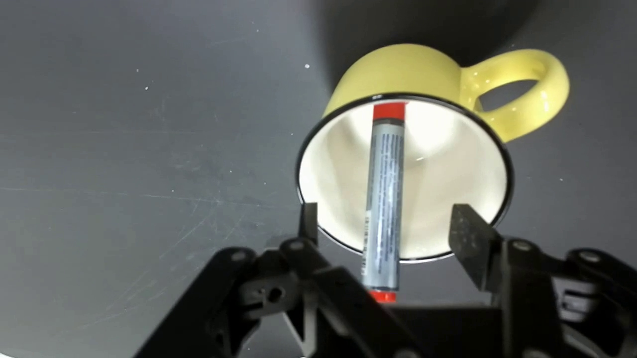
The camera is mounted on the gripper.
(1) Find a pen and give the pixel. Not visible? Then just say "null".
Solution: (383, 199)
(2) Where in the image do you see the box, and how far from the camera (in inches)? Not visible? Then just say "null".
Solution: null
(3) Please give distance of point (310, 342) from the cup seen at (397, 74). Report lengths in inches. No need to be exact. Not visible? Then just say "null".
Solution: 5 in
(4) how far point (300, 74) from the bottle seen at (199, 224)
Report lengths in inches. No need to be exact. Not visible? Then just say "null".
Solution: null
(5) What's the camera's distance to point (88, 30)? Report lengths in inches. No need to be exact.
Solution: 10 in
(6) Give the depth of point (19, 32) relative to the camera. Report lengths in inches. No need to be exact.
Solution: 10 in
